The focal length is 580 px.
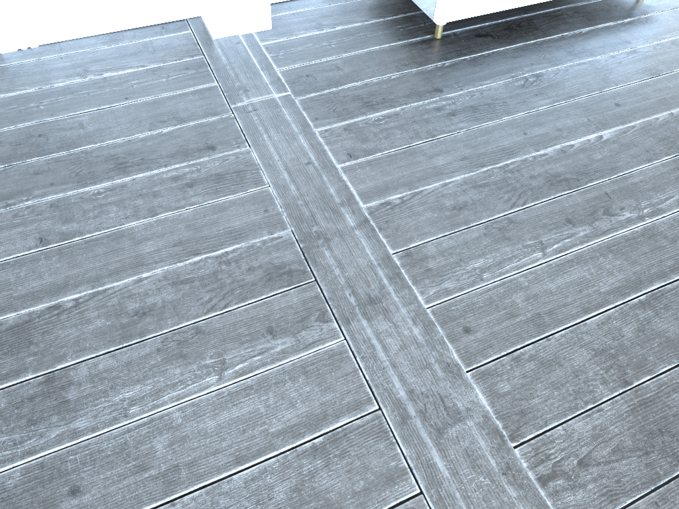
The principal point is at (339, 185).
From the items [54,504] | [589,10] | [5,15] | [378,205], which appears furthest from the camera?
[589,10]

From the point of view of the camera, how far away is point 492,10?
83.2 inches

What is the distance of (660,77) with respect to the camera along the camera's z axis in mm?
2088

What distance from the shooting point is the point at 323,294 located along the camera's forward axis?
1401mm

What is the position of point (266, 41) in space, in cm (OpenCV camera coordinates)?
(-27, -53, 215)

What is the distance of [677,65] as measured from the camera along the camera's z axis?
7.04 feet

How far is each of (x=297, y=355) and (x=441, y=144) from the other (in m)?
0.82

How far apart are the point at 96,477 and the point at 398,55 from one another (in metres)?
1.59

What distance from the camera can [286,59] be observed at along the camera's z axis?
2.07 m

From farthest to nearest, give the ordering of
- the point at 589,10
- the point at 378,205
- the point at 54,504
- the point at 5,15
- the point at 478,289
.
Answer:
the point at 589,10
the point at 5,15
the point at 378,205
the point at 478,289
the point at 54,504

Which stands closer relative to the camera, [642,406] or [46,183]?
[642,406]

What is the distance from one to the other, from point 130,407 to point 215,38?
137 cm

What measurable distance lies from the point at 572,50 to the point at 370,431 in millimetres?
1643

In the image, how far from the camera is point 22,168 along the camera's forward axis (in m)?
1.65

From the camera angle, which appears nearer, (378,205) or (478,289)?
(478,289)

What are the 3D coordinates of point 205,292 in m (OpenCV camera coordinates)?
(-0.32, 0.26, 1.39)

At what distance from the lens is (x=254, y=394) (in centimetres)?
122

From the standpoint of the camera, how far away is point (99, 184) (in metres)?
1.61

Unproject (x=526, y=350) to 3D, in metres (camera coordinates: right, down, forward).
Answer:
(0.42, 0.37, 1.32)

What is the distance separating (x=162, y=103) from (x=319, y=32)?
67cm

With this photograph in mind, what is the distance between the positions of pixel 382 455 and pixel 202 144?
1.01 m

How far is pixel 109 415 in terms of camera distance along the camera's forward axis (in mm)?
1174

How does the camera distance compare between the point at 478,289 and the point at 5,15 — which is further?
the point at 5,15
